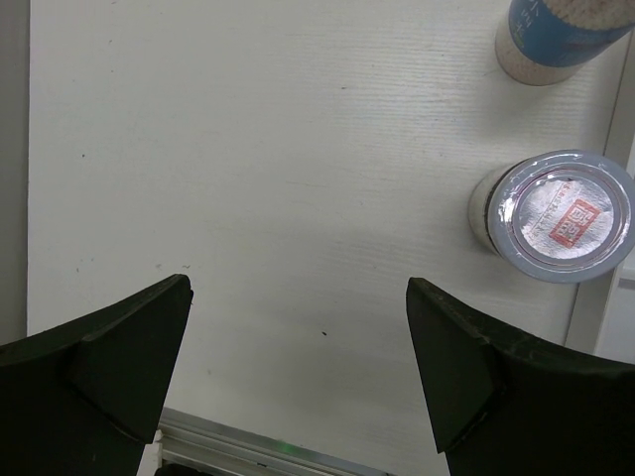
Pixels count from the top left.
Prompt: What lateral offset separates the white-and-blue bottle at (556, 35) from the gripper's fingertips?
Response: 12.1 cm right

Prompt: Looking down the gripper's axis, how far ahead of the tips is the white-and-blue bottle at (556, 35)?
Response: 11.1 cm

